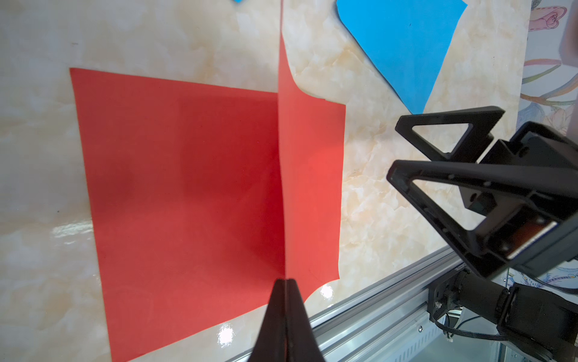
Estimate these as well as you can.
proximity winner the surface at <321, 40> vs the surface at <129, 57>: The surface at <129, 57>
proximity winner the surface at <228, 281> vs the surface at <197, 121>: The surface at <197, 121>
proximity winner the surface at <421, 260> vs the surface at <195, 235>: The surface at <195, 235>
the surface at <419, 227> depth: 0.32 meters
d(the surface at <421, 260>, the surface at <419, 227>): 0.06 meters
